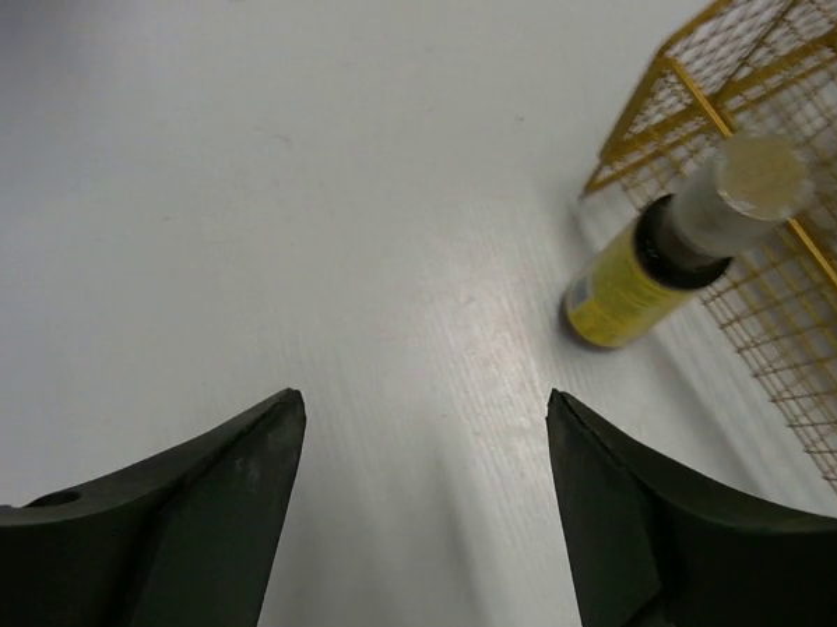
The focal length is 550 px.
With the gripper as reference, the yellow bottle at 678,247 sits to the right.
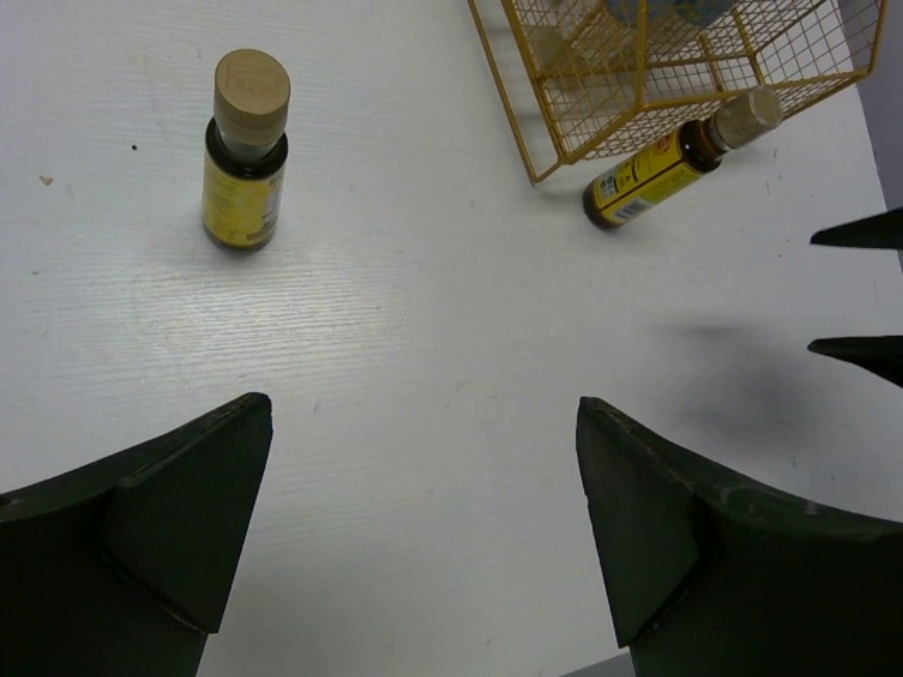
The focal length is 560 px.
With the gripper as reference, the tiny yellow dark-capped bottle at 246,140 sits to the left.
